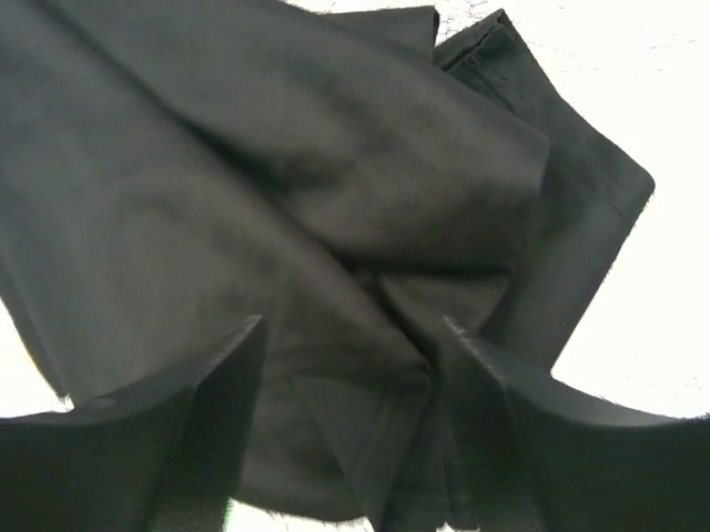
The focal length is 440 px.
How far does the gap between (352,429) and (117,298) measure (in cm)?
12.3

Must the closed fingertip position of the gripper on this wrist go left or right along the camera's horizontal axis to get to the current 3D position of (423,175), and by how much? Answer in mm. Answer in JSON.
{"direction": "right", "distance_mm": 24}

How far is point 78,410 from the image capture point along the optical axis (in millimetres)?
73

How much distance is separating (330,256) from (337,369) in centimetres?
4.7

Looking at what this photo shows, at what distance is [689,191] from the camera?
15.5 centimetres

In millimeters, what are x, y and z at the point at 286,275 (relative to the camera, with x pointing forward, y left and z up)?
(173, 27, -2)

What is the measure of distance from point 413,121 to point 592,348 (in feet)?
0.366

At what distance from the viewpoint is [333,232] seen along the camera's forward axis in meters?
0.170

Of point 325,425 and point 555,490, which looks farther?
point 325,425

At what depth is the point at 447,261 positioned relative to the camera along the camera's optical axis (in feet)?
0.516

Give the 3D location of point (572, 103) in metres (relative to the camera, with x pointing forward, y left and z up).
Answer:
(0.163, -0.082, 0.063)

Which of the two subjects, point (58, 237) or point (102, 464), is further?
point (58, 237)

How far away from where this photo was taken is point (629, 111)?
0.519ft

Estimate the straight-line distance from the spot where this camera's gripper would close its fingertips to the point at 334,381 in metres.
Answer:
0.046

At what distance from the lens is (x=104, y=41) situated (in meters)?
0.197

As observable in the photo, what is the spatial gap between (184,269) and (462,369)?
126mm

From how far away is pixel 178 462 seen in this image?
0.259ft

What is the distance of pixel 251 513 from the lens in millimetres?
223

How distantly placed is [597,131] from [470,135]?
0.183 feet

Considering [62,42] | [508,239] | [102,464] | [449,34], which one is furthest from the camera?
[62,42]

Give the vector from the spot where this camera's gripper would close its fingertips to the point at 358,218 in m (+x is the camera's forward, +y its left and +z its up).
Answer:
(0.014, -0.003, 0.039)

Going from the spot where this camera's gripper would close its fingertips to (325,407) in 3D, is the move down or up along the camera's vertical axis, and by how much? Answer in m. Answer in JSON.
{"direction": "down", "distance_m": 0.040}

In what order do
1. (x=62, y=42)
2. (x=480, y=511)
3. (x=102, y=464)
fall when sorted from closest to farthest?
(x=102, y=464) → (x=480, y=511) → (x=62, y=42)

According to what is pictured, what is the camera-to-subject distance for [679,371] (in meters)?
0.161

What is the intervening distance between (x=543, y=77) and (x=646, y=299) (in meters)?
0.092

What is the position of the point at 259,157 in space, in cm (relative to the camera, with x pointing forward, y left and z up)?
(17.5, 3.9, 4.5)

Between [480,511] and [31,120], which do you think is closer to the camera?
[480,511]
